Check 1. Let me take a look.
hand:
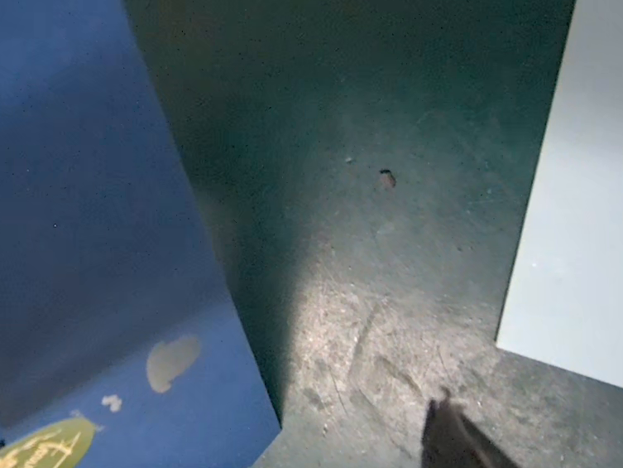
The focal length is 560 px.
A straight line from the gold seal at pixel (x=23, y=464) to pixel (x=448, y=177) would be 147 mm long.
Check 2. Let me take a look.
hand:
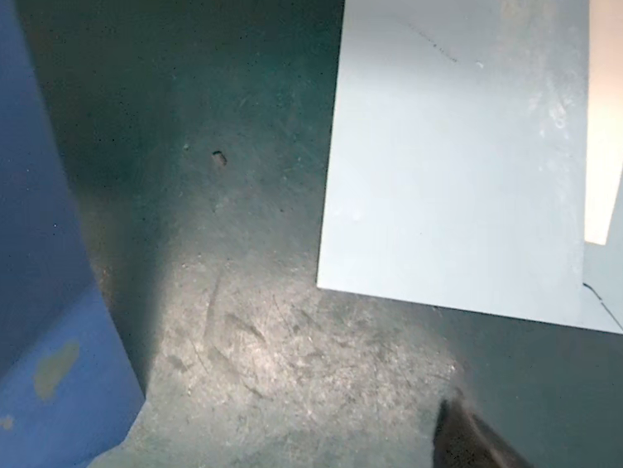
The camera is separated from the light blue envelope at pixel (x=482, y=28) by 212 mm.
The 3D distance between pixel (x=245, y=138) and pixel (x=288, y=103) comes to 21 mm.
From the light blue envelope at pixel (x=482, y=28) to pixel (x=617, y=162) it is 64 mm.
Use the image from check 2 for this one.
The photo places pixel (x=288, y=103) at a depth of 213 mm.
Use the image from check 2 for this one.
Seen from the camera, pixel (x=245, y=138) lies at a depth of 215 mm.
